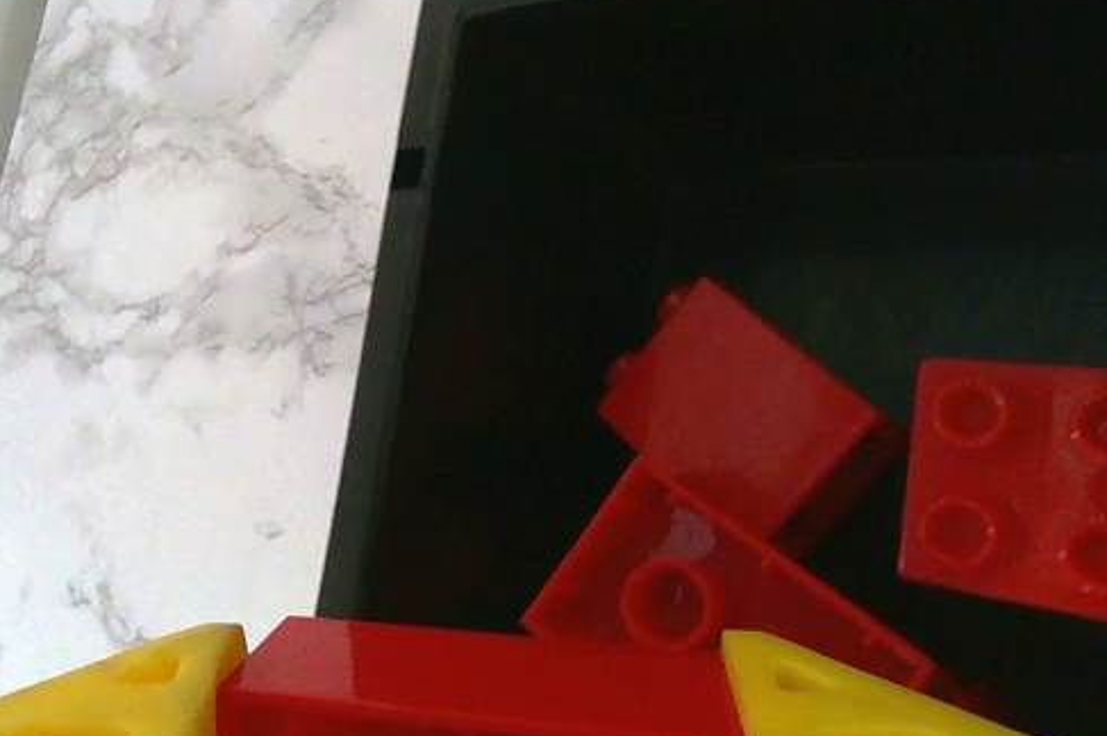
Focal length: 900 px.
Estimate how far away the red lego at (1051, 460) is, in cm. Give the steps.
Actual size: about 3.0 cm
Edge pixels: (1040, 605), (1059, 367)
Size in pixels = sqrt((1059 - 1040)^2 + (605 - 367)^2) = 239 px
Depth = focal length * actual size / size in pixels = 900 * 3.0 / 239 = 11.3 cm
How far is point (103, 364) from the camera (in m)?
0.336
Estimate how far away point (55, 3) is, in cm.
41.9
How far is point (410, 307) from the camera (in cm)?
13.8
